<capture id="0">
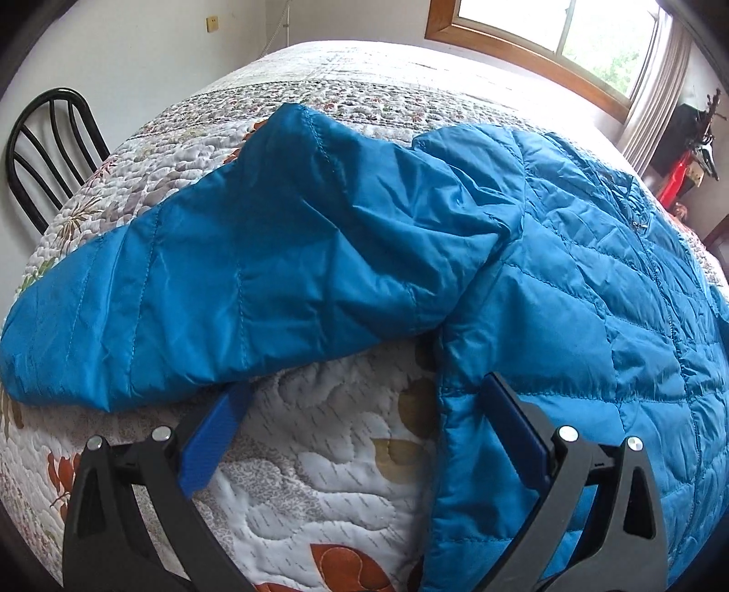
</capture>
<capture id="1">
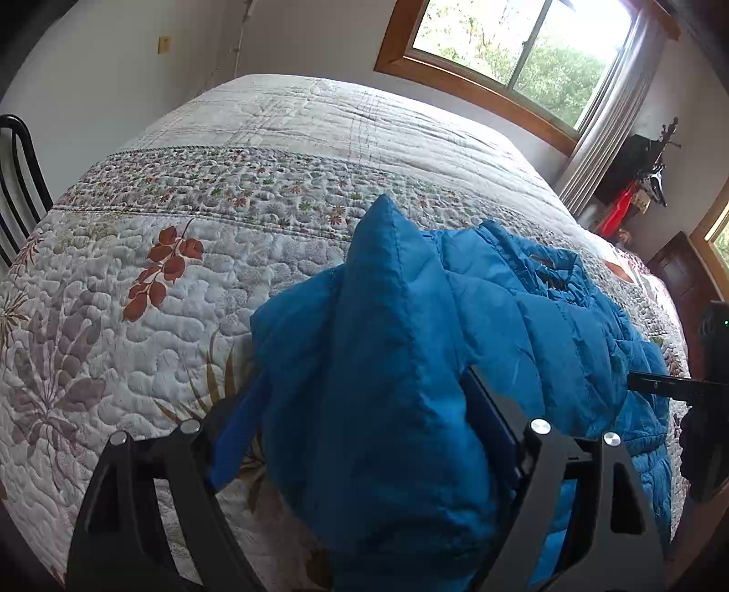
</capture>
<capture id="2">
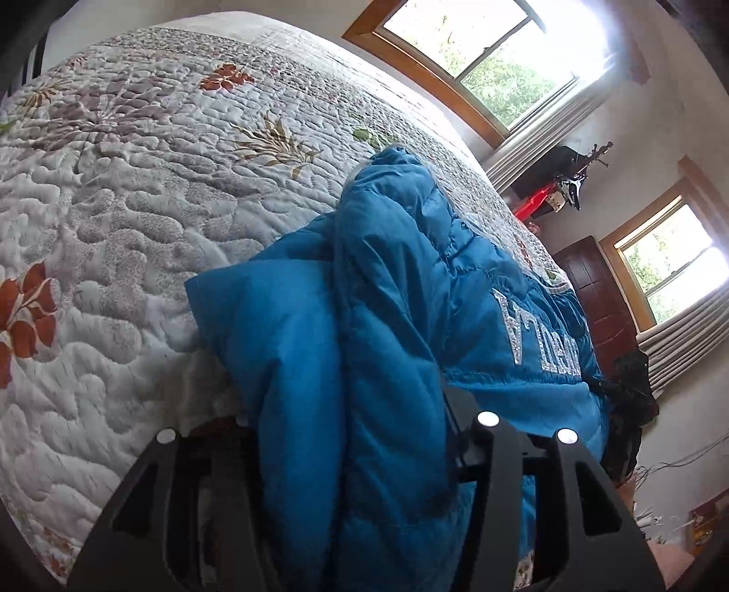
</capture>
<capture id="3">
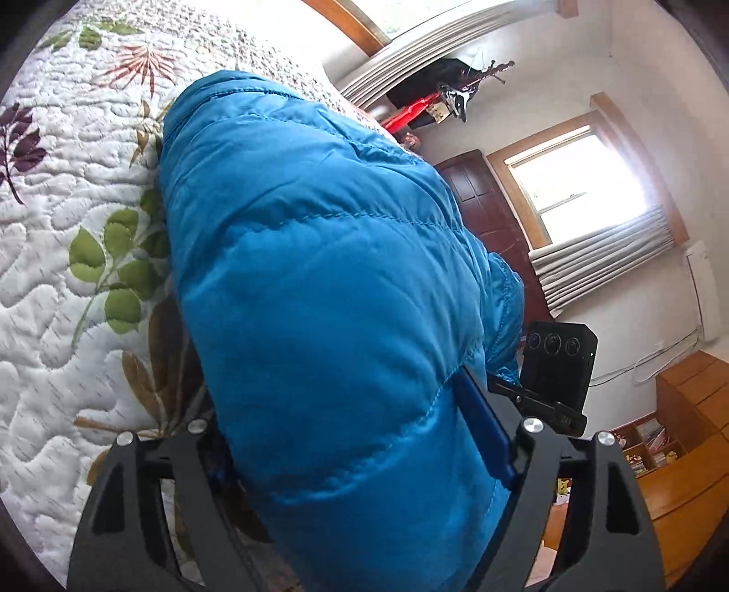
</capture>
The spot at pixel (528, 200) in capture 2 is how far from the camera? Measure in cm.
~201.2 cm.
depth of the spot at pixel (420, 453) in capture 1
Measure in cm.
~7.3 cm.
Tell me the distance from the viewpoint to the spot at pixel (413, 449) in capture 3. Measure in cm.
~8.1 cm.
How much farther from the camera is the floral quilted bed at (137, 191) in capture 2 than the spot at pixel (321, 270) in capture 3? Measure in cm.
3.6 cm.
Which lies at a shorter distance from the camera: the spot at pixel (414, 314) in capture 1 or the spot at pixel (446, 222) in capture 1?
The spot at pixel (414, 314) in capture 1.
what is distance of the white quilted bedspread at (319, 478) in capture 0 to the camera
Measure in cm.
~9.8 cm.
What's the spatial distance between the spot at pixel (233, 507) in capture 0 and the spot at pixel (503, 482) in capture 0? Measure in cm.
~11.0 cm.
